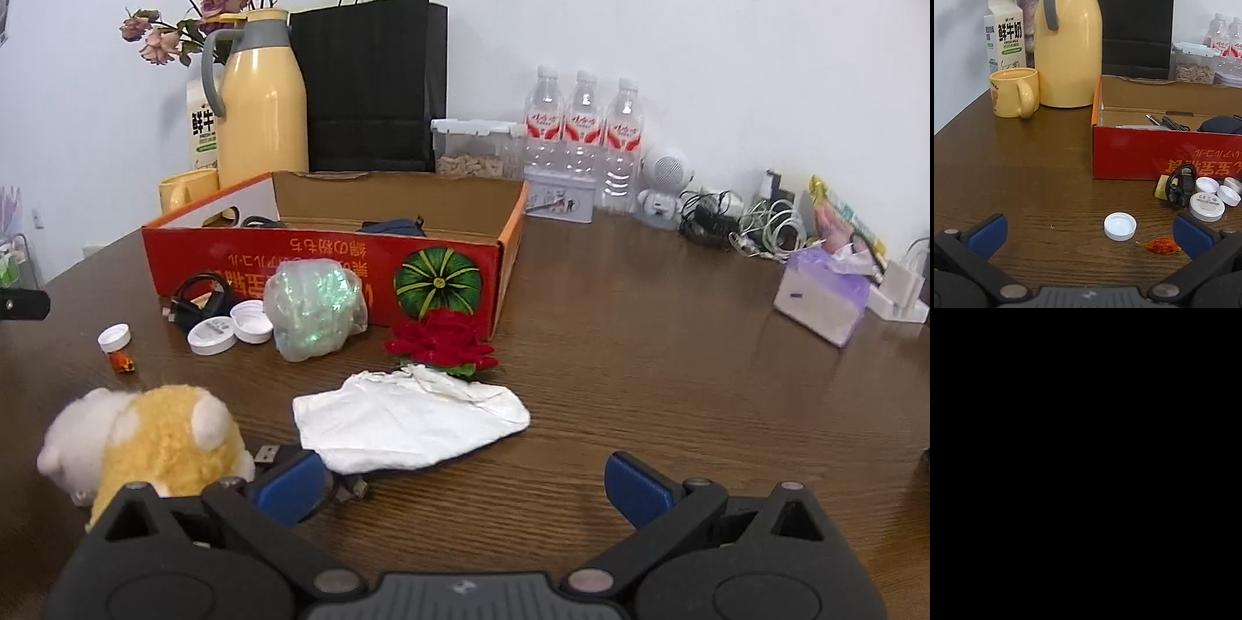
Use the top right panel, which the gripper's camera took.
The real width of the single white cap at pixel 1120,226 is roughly 0.031m.
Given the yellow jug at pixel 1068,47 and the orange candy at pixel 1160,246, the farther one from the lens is the yellow jug.
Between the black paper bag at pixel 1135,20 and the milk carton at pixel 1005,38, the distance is 0.304m.
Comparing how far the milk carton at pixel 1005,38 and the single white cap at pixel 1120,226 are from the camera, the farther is the milk carton.
